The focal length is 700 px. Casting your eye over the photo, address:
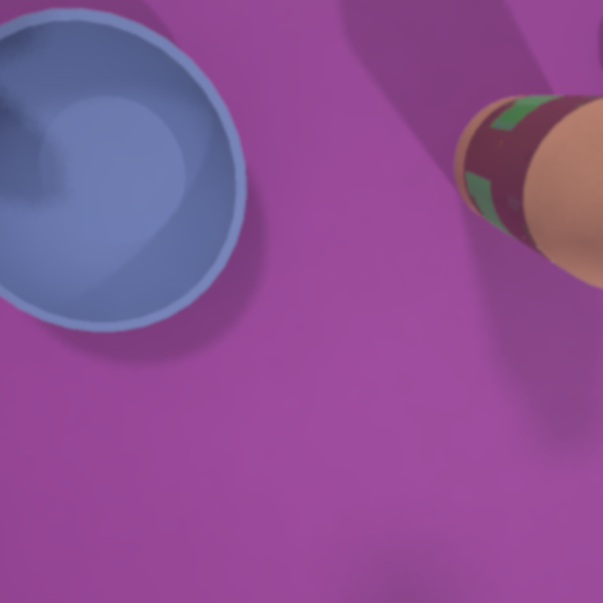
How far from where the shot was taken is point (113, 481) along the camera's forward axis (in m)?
0.281

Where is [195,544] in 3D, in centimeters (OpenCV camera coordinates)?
(-4.5, 10.2, 29.0)

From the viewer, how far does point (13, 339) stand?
26.4cm

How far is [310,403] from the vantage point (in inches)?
10.73

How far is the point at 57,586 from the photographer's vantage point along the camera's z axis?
295mm

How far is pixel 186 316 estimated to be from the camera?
262 mm

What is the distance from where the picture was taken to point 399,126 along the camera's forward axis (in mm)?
245

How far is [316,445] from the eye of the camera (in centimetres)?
27.7

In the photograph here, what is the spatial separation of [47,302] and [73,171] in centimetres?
4.6

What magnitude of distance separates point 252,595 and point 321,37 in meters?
0.224

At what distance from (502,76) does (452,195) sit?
0.042 m

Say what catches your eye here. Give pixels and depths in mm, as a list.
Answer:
- bowl (86,170): 244 mm

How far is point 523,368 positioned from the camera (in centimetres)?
26.9

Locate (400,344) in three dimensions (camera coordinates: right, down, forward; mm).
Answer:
(38, 16, 266)
